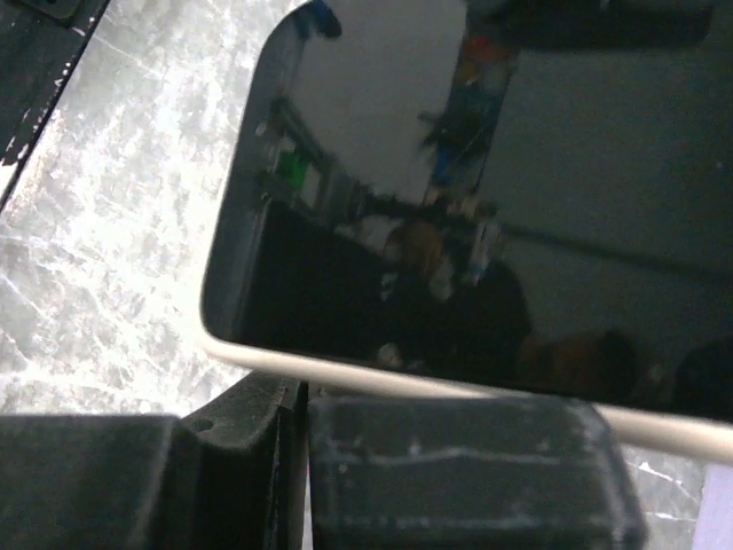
Input: What's the camera's distance to point <139, 400> in metres?
Output: ~0.336 meters
Input: What is the depth value of point <34, 52> in metres?
Output: ~0.319 meters
Input: Between point <152, 336> and point <269, 290>, which is nearer the lens?
Output: point <269, 290>
